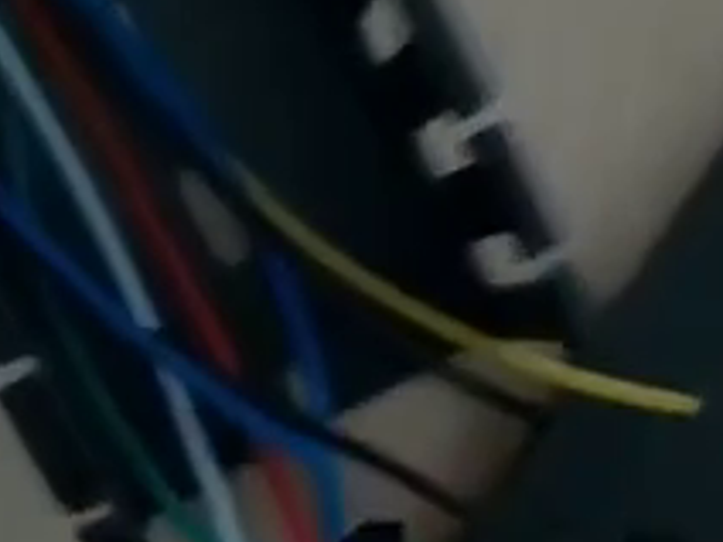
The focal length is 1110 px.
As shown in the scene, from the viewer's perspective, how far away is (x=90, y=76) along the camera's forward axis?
0.135 metres

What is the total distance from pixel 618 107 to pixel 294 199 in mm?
46

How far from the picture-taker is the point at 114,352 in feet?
0.442

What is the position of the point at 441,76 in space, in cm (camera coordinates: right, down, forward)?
(1.0, -2.4, 14.1)

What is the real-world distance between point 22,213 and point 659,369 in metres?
0.084

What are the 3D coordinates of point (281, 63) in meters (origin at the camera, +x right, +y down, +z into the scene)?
(-0.010, -0.026, 0.140)

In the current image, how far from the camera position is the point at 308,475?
138mm

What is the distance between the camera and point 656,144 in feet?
0.493

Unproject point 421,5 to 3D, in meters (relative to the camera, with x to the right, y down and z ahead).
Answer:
(0.008, -0.033, 0.142)

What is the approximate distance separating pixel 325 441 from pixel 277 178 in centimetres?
3.4

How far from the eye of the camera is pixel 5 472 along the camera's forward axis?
5.28 inches

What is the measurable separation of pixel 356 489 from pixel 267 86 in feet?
0.171

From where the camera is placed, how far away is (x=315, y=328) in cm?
13.9

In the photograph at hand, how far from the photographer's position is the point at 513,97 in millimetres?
147

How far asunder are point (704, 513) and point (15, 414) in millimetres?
91

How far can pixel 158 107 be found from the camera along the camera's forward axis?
0.444 ft

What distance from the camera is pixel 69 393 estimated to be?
134 millimetres
